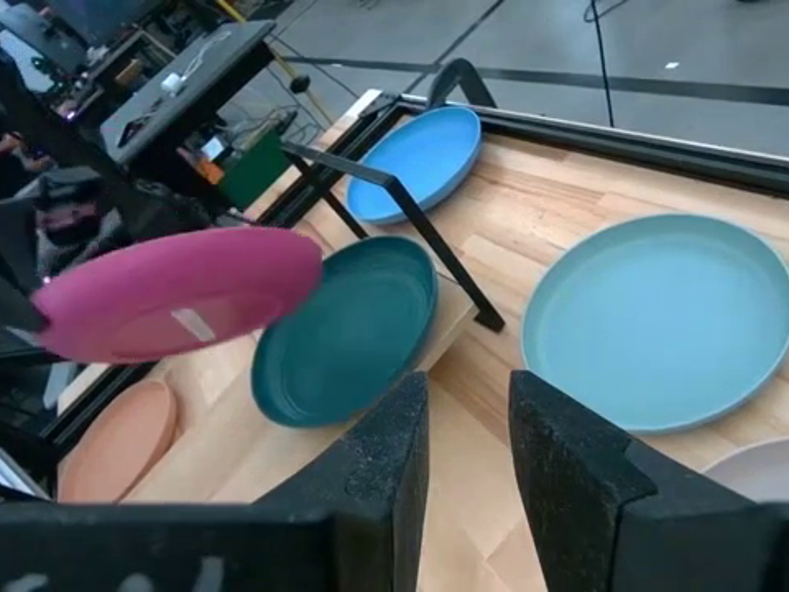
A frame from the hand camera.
Should a rope on the light blue plate at 658,321 be pulled leftwards to centre it in the frame?
Yes.

Would panning the wrist camera slightly right bring the light blue plate at 658,321 nearer the image centre?
Yes.

